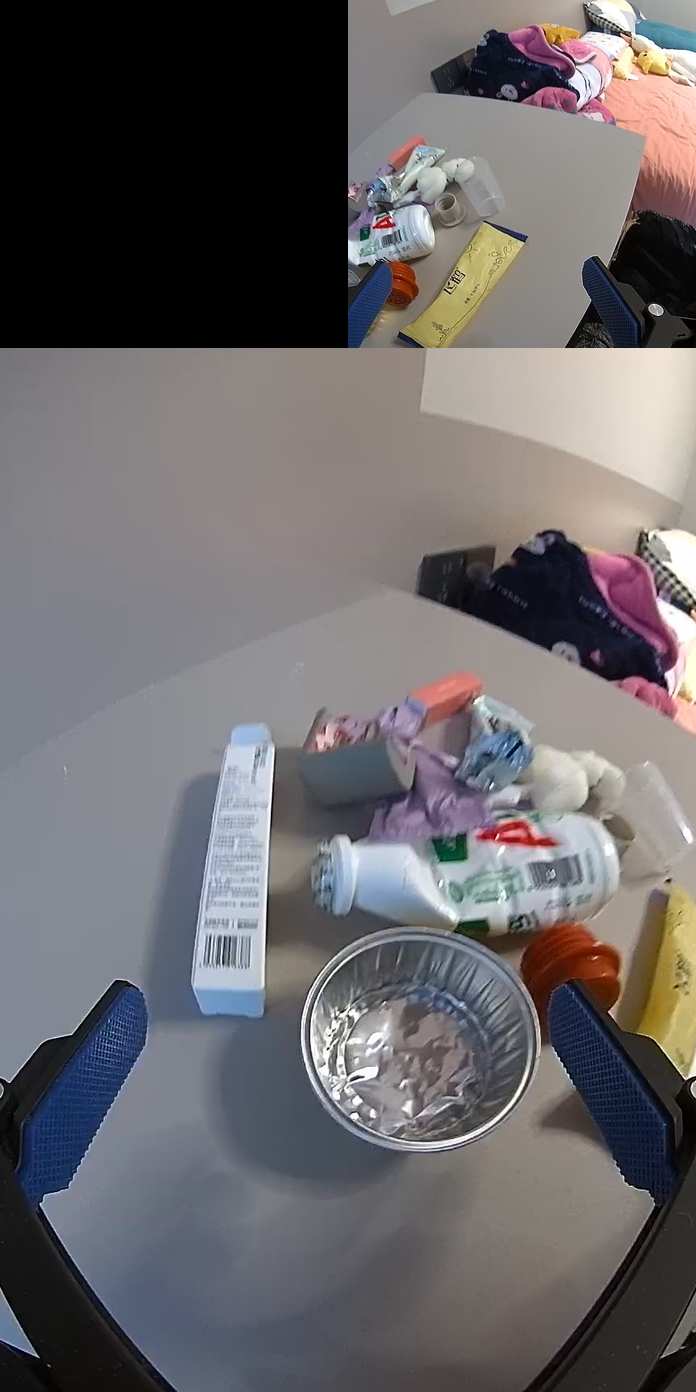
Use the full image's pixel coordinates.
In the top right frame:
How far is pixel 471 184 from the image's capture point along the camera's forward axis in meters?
0.24

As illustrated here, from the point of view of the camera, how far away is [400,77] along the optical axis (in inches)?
17.50

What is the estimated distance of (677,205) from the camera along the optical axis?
2.093 feet

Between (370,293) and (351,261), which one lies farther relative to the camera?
(351,261)

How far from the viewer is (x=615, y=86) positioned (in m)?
0.98

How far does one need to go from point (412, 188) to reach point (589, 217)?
217 mm

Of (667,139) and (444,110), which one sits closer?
(444,110)

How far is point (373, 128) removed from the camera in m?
0.42

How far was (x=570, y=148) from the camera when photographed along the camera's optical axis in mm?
308

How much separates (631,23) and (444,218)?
1.81 metres

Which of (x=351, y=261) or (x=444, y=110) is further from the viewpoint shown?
(x=444, y=110)

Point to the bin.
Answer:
(687, 275)

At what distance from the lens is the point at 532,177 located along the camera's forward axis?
28.0 centimetres

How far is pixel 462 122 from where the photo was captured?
0.39m

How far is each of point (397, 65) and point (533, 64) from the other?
30.9 centimetres

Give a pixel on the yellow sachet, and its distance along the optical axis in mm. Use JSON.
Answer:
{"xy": [466, 288], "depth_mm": 176}

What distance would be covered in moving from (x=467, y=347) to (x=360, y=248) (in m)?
0.16

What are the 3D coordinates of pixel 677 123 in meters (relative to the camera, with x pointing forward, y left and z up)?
(0.771, -0.640, 0.216)

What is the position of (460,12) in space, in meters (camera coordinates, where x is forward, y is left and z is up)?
(0.515, 0.147, 0.455)
